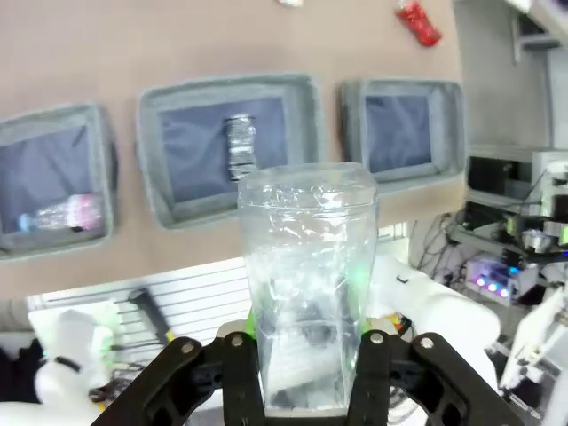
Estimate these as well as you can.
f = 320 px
### Depth to the surface at (425,229), please.
(A) 3156 mm (B) 1902 mm
B

### What's the distance from my viewpoint to the surface at (422,240)?
(A) 1171 mm (B) 717 mm (C) 440 mm (D) 1912 mm
D

### how far is the surface at (425,229) from the surface at (247,370) in real life
(A) 1232 mm (B) 2013 mm (C) 755 mm
B

### I want to know how far the surface at (263,57) is from the camera.
(A) 942 mm (B) 1669 mm (C) 531 mm
C

### Find which of the surface at (111,34) and the surface at (176,349) lies farther from the camera.
(A) the surface at (111,34) (B) the surface at (176,349)
A

### Can you tell how far the surface at (247,370) is from the camera?
(A) 94 mm (B) 178 mm
A

### Kindly provide the distance between the surface at (90,17) and the surface at (263,57).
(A) 150 mm (B) 101 mm (C) 222 mm (D) 329 mm
D

